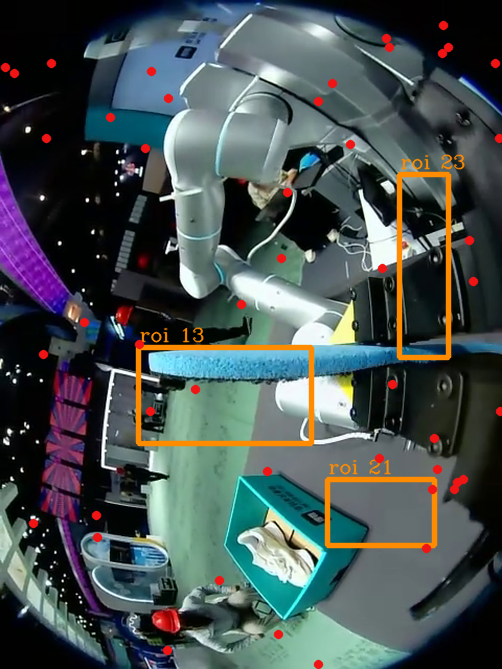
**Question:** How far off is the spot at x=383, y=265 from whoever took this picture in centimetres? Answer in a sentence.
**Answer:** I'd say 68.8 cm.

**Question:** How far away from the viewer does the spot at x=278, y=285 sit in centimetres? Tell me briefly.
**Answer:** Around 48.9 cm.

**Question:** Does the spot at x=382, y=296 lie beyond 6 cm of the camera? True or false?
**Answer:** True.

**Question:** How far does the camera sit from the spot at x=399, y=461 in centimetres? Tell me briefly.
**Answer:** Maybe 31.8 cm.

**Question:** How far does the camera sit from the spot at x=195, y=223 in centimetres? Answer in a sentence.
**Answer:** Its depth is about 37.0 cm.

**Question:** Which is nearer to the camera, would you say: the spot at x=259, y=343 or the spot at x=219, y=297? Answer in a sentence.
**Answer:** The spot at x=259, y=343 is nearer.

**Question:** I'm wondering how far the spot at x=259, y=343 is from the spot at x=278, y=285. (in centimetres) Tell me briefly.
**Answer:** 214.2 cm

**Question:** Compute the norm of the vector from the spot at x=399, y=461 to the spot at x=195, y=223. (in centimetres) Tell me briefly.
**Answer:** roughly 61.7 cm

